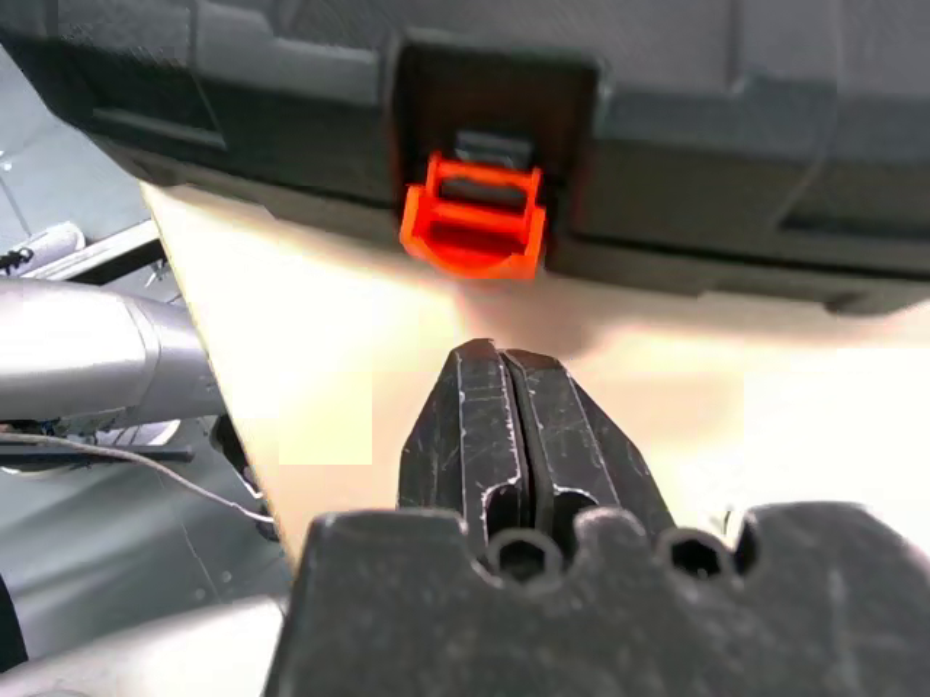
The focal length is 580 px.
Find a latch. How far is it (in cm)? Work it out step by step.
Position in the image: (472, 218)
Edges: (404, 207), (543, 230)
Apparent size = √((543 − 404)² + (230 − 207)²) = 141 px
Actual size ≈ 2.9 cm
Depth = focal length × actual size ÷ apparent size = 580 × 2.9 ÷ 141 = 11.9 cm
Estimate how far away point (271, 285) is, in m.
0.161
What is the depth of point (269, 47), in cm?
11.3
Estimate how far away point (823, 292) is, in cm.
13.2
